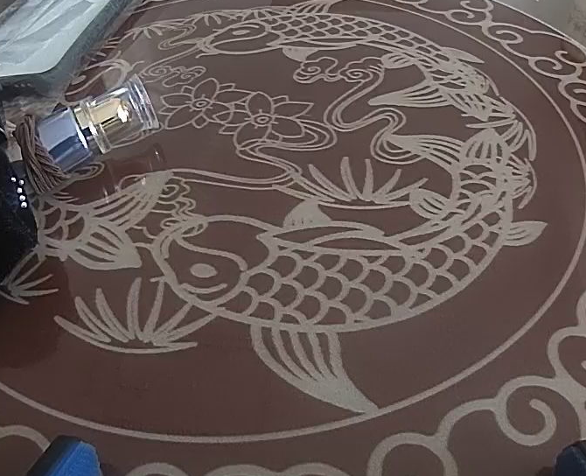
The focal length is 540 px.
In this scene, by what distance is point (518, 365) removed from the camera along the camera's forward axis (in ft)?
0.399

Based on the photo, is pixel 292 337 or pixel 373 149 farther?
pixel 373 149

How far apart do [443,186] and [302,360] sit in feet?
0.242

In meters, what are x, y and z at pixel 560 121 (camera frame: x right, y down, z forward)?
(0.102, -0.047, 0.187)

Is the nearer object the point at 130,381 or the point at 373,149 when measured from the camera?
the point at 130,381

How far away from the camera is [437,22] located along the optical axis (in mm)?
240

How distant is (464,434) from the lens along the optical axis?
4.38 inches

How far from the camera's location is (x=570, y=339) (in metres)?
0.125

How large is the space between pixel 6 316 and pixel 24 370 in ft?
0.067

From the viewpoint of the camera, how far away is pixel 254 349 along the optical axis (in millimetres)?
129

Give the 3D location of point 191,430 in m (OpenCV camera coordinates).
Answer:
(-0.024, 0.043, 0.115)

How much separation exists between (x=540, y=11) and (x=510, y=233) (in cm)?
17.7

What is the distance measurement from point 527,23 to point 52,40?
234mm

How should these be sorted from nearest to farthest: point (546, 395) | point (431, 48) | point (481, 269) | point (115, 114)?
point (546, 395) < point (481, 269) < point (115, 114) < point (431, 48)

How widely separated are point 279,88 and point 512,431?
147 mm

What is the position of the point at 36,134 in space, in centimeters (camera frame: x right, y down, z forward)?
(-8.3, -3.5, 15.8)

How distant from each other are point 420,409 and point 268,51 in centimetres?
16.4

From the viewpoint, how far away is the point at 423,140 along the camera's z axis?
17.8 cm

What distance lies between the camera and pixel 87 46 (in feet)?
0.747

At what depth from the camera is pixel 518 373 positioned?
4.74 inches

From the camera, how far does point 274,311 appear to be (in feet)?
0.444

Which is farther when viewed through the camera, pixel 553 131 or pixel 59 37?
pixel 59 37

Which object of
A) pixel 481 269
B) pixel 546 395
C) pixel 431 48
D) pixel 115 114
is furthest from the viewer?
pixel 431 48
